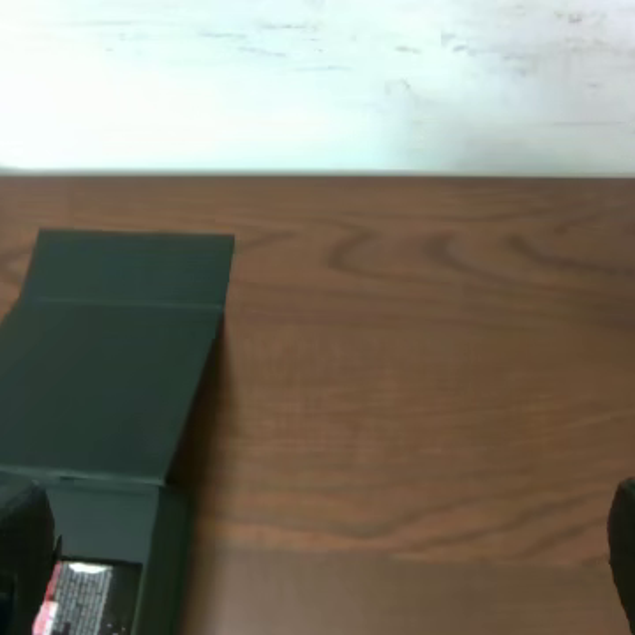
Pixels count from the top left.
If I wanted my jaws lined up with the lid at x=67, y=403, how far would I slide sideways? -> Left: 0.201 meters.
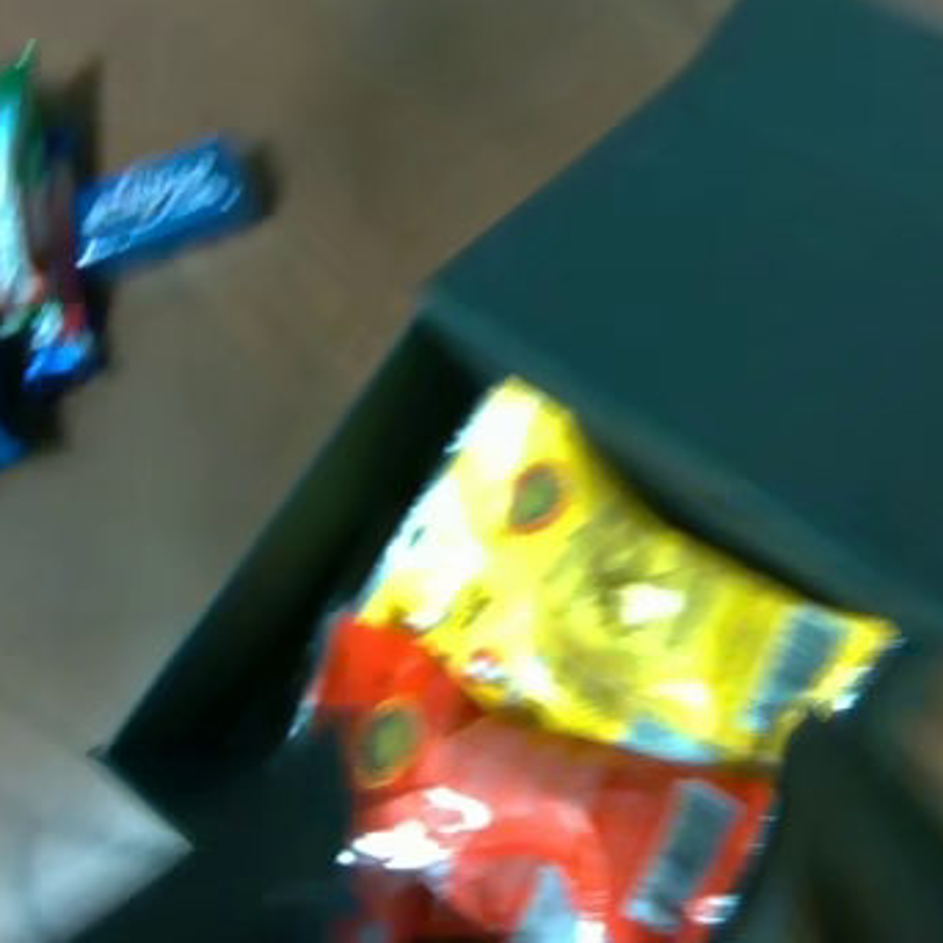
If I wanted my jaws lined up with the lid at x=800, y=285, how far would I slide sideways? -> Right: 0.084 meters.
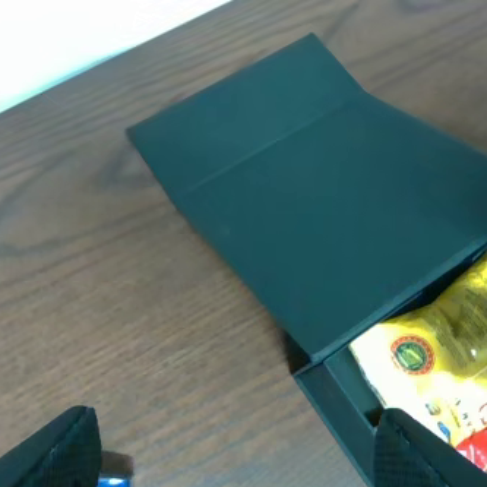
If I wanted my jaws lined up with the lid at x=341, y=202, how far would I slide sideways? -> Right: 0.078 meters.
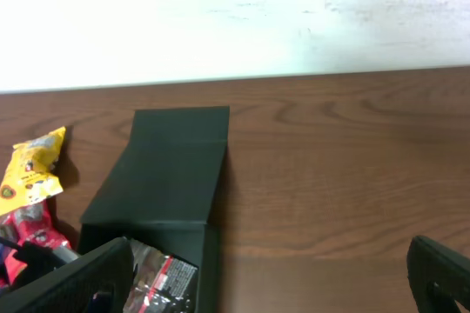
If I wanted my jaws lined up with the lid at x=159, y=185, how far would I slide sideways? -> Left: 0.180 meters.
